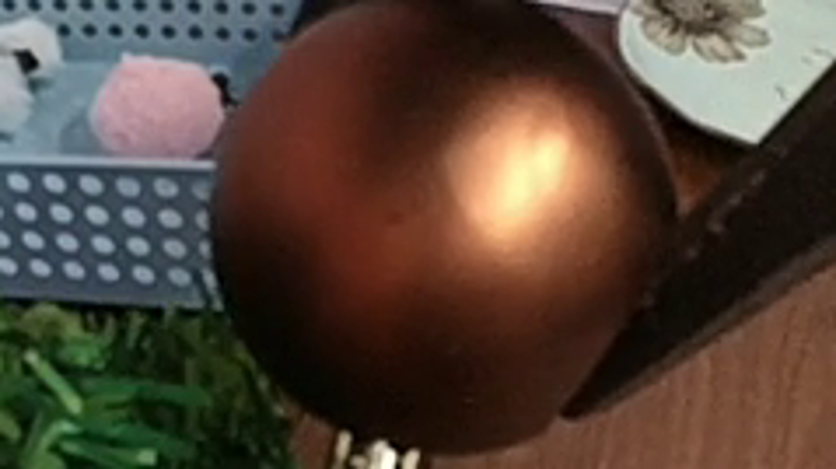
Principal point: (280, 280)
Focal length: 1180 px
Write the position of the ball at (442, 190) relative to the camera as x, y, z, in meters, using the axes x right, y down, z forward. 0.014, -0.008, 0.102
